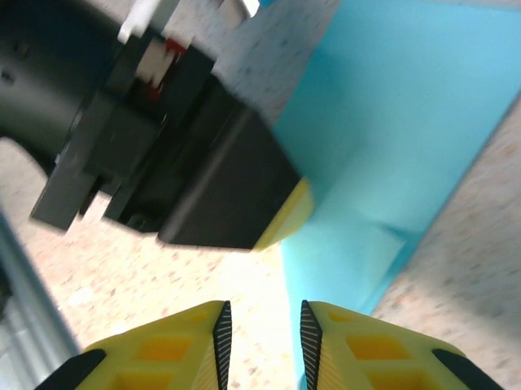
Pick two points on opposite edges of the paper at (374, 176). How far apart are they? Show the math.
Real size: about 9.4 cm
Edge pixels: (281, 115), (434, 216)
Size in pixels = sqrt((434 - 281)^2 + (216 - 115)^2) = 183 px
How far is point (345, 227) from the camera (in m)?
0.15
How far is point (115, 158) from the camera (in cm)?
8.6
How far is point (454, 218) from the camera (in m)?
0.13
